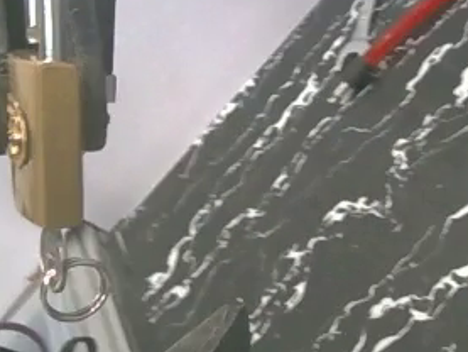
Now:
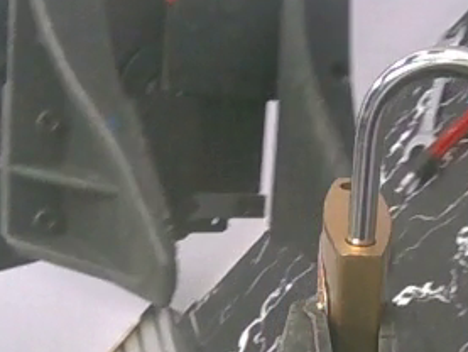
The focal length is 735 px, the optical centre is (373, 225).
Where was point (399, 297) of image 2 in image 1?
[332, 209]
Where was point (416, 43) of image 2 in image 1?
out of view
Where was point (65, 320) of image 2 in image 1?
out of view
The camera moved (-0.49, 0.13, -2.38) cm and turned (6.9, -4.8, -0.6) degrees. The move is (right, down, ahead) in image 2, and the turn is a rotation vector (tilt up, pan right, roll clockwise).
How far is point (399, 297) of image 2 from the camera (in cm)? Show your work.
Same point in image 1: (332, 209)
Lens distortion: small
Without the rotation = (332, 209) rotated by (-6.9, 4.8, 0.6) degrees = (393, 298)
Disparity in x = 393 - 399 = -6 px, too small to triangulate
Depth by eye ~ 62.4 cm
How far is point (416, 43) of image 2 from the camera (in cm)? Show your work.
Same point in image 1: out of view, so can't triangulate
Depth by eye ~ 86.2 cm
